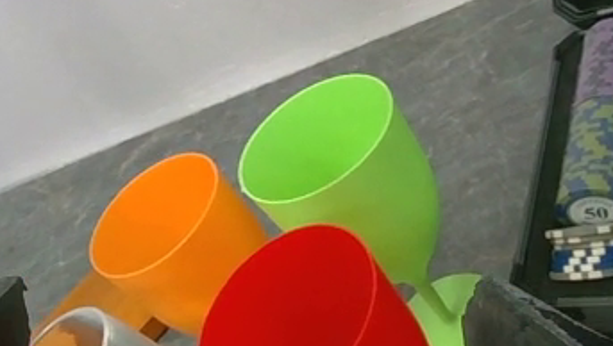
which is nearer, point 544,313 or point 249,314
Answer: Point 544,313, I think.
Work out how far point 245,131 is from the camera's viewpoint.
Answer: Point 245,131 sits about 73.8 centimetres away.
Which one is farther, camera-wise: point 453,284 or point 68,49?
Answer: That would be point 68,49.
Tell me the distance from the viewpoint to point 154,280.
Answer: 37.0 centimetres from the camera.
